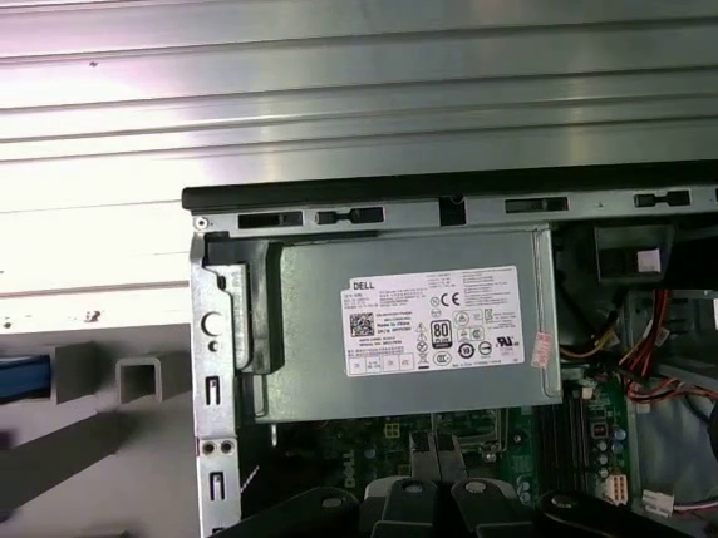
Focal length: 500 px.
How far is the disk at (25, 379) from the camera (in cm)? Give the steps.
Actual size ≈ 2.6 cm
Opposite edges: (23, 358), (27, 399)
Size in pixels = √((27 - 23)² + (399 - 358)²) = 41 px
Distance from the camera = focal length · actual size / size in pixels = 500 · 2.6 / 41 = 31.7 cm
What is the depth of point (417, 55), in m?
0.385
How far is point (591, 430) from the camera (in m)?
0.350
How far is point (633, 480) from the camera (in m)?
0.360
